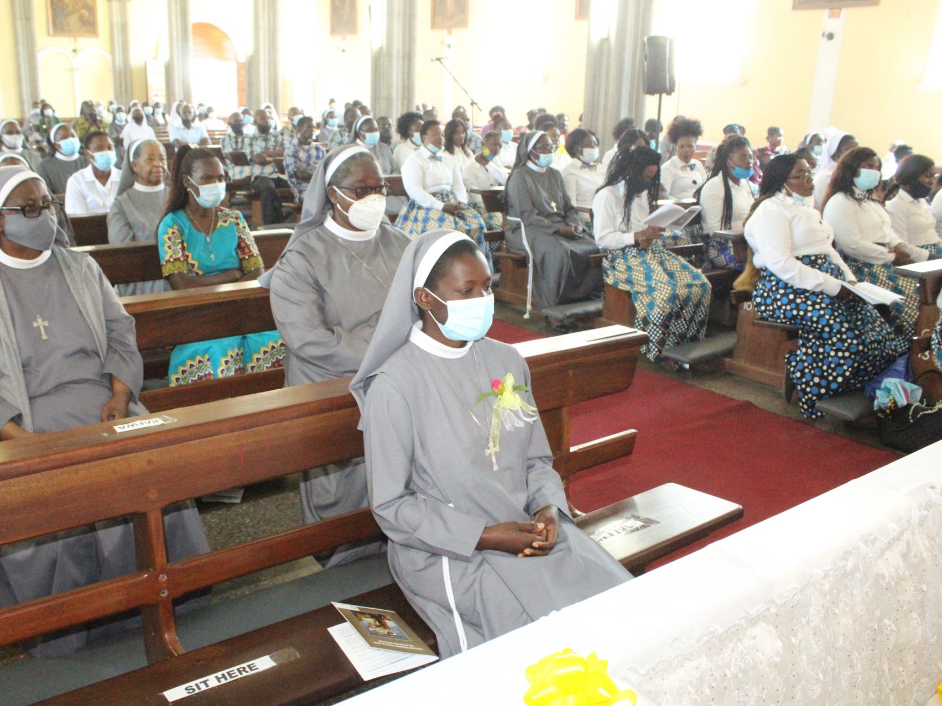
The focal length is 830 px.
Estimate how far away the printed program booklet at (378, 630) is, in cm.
183.6
